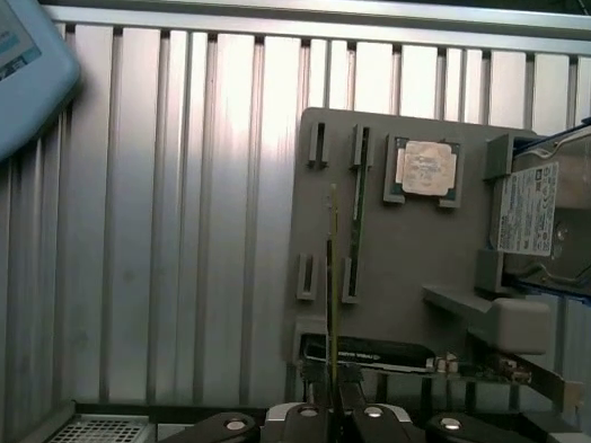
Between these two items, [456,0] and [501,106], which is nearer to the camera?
[501,106]

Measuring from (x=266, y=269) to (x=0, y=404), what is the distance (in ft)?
0.817

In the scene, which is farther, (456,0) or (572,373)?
(456,0)

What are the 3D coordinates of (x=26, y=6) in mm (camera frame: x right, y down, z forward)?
(-208, -167, 354)

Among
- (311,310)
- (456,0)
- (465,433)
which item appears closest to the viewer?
(465,433)

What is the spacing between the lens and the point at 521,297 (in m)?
0.375

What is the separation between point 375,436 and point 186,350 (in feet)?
1.022

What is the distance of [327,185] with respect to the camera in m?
0.373

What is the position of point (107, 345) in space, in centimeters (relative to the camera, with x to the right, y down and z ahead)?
(-15.9, 10.5, 37.6)

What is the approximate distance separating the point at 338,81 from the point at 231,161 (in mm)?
115

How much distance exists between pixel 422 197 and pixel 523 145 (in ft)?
0.284

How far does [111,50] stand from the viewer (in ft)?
1.259

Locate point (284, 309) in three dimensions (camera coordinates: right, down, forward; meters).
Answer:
(-0.009, 0.075, 0.374)

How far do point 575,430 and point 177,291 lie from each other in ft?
1.114

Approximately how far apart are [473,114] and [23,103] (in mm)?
364

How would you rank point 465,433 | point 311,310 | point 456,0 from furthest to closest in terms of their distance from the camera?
point 456,0, point 311,310, point 465,433

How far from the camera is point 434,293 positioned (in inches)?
13.69

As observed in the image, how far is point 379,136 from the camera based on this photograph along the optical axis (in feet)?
1.225

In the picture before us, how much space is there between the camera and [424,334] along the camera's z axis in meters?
0.369

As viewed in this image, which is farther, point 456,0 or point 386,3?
point 456,0

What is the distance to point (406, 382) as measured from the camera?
0.383 meters

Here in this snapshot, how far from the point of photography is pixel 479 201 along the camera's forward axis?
1.223ft

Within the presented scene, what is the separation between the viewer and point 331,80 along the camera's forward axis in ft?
1.267
